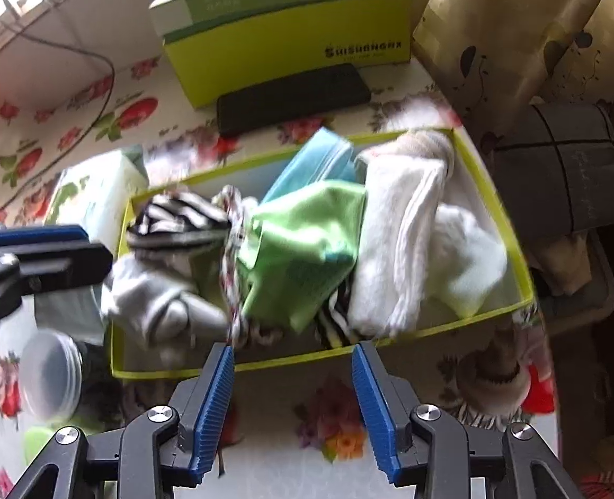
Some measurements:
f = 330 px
Input: Tell me the distance between the camera and the spot at (x=186, y=410).
Output: 77 mm.
Input: What distance separates the spot at (x=421, y=380) from the camera?
Output: 188 mm.
Input: Report the depth value at the spot at (x=135, y=70).
Output: 440 mm.
Input: Work out how far the spot at (x=448, y=322) is from the camera's viewpoint.
Output: 191 mm.
Input: Find the real distance, not the image one, between the spot at (x=186, y=410) and the spot at (x=508, y=330).
Output: 208 mm.
Input: Any idea how far the spot at (x=448, y=322) is from the spot at (x=421, y=380)?
Output: 41 mm.
Input: What's the camera depth reading for the spot at (x=99, y=420)?
Output: 198 mm.
Input: How far away from the viewer does the spot at (x=508, y=330) sit?
Output: 191 mm.
